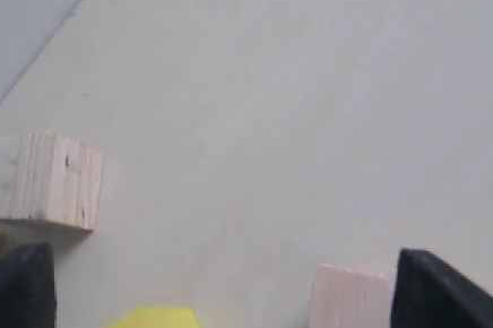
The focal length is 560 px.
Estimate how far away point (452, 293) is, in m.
0.096
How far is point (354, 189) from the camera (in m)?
0.298
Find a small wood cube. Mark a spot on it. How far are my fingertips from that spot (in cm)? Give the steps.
Where the fingertips would meet: pixel (231, 287), depth ≈ 12.0 cm
Small wood cube: pixel (43, 178), depth ≈ 31.8 cm
Ahead = object depth - fingertip depth = 31.8 - 12.0 = 19.8 cm
Right of the fingertips ≈ -10.4 cm
Down from the fingertips ≈ -0.9 cm
Distance = √(ahead² + right² + down²) = √(19.8² + (-10.4)² + (-0.9)²) = 22.4 cm
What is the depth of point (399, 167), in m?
0.293
